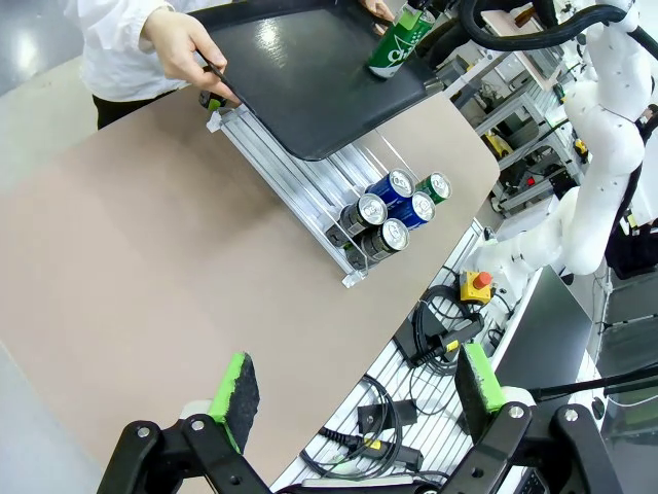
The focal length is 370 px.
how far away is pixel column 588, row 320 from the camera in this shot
I'd say 1.14 m.

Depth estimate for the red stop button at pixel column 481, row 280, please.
Its depth is about 0.91 m.

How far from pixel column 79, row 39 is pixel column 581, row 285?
Roughly 4.33 m.

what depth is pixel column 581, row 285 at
Its depth is about 3.03 m.

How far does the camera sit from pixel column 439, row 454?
Pixel column 439, row 454 sits about 0.79 m away.

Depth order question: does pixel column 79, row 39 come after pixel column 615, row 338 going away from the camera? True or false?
false

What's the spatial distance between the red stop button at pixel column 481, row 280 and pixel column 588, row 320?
About 0.65 m.

